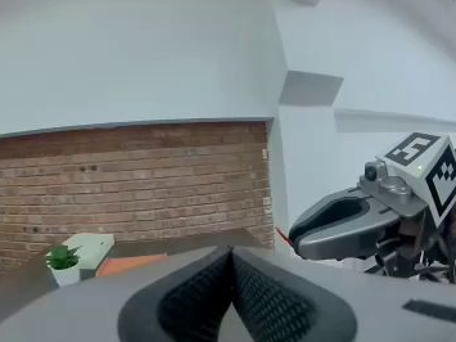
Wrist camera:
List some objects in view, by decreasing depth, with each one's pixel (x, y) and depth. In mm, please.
- white box: [93, 248], 766 mm
- orange folder: [109, 266], 592 mm

